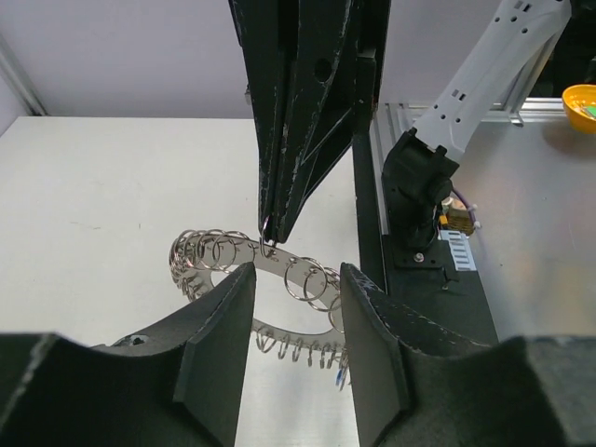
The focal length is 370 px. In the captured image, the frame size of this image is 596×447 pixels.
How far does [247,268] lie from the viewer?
13.7cm

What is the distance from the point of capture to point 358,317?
0.10 metres

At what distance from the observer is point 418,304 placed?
0.49 meters

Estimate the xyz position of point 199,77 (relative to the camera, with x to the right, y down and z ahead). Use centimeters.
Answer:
(-20.4, -30.7, 73.8)

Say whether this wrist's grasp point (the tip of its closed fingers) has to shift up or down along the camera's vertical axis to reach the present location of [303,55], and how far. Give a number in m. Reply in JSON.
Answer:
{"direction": "up", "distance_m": 0.091}

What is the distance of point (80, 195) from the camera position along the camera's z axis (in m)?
0.62

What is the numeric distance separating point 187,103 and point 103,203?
299 millimetres

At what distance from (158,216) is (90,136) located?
0.927ft

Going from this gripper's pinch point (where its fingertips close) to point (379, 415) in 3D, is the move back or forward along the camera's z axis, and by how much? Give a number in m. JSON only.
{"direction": "back", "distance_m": 0.071}

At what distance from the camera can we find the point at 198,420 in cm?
7.2

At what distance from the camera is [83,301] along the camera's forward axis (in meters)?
0.50

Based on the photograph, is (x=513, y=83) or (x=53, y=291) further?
(x=513, y=83)

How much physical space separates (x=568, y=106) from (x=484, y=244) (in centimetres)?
36.3

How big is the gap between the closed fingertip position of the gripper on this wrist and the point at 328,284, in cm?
4.3

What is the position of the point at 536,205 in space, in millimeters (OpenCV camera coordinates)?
(389, -39, 594)

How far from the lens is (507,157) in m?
0.67

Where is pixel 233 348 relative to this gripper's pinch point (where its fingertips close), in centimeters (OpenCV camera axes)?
(-1.8, 1.8, -4.3)

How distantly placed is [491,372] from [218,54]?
2.523 ft

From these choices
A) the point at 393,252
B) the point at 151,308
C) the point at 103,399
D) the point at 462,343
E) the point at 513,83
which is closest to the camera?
the point at 103,399

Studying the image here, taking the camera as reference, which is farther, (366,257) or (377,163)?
(377,163)

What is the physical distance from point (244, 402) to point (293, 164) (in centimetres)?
34.2

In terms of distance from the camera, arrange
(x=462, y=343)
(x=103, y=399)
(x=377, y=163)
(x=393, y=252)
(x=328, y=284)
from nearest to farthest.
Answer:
(x=103, y=399), (x=462, y=343), (x=328, y=284), (x=393, y=252), (x=377, y=163)

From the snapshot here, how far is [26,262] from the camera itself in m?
0.54

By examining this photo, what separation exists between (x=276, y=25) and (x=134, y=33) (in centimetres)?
66.2

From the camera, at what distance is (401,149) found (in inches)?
18.86

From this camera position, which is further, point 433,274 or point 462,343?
point 433,274

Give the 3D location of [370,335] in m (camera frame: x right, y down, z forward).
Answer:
(0.017, 0.026, 0.089)
